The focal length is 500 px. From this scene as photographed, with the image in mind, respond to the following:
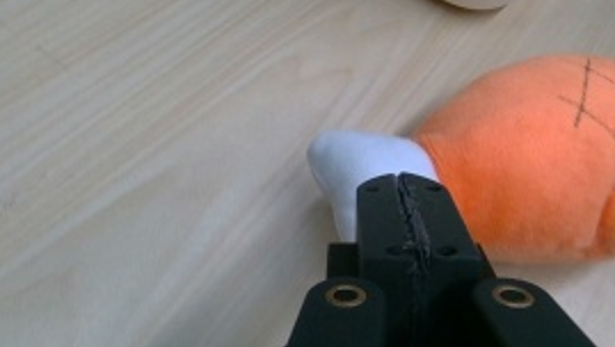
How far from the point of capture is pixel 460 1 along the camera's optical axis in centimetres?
23.3

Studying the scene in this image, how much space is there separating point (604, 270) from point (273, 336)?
12.8 cm

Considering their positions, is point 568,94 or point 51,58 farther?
point 51,58

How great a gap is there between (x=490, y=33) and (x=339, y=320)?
0.697ft

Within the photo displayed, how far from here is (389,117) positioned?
8.19 inches

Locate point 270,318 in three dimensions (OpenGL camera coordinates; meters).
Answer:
(-0.012, -0.048, -0.164)

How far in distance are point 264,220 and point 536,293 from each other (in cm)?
12.1

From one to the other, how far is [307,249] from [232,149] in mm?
50

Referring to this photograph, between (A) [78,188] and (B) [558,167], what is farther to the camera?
(A) [78,188]

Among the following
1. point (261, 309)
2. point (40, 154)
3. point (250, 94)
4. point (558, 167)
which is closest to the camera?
point (558, 167)

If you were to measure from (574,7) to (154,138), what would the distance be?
0.732ft

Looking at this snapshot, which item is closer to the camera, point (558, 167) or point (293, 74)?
point (558, 167)

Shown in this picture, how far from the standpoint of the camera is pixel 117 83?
0.677 feet

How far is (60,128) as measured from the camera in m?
0.194

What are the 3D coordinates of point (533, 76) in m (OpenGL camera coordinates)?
(0.076, 0.033, -0.160)

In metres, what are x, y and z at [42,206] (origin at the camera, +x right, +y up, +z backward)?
(-0.090, -0.011, -0.178)

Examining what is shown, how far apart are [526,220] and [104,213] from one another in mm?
140

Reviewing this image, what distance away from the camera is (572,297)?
17.3 cm

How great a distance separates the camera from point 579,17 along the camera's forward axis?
0.252m

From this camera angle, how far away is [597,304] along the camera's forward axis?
173 mm

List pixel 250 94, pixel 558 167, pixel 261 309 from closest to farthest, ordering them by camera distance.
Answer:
1. pixel 558 167
2. pixel 261 309
3. pixel 250 94

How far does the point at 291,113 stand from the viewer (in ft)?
0.673

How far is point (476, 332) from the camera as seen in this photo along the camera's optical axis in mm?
68
